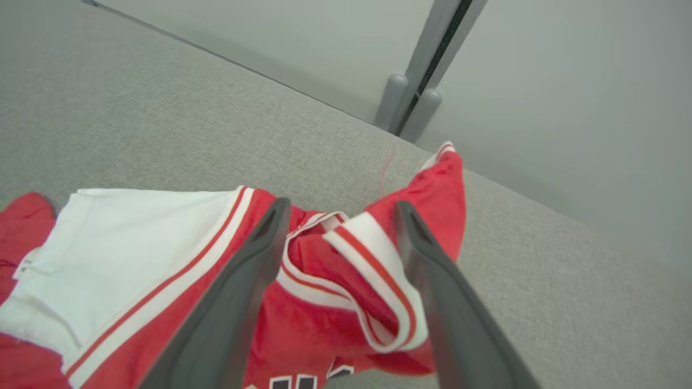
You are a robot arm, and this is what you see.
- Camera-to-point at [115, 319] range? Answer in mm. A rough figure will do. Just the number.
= 142
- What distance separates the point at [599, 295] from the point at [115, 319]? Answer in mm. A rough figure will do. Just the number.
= 375
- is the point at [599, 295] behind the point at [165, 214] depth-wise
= Yes
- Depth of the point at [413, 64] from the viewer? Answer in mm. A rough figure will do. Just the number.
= 470
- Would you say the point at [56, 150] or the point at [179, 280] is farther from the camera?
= point at [56, 150]
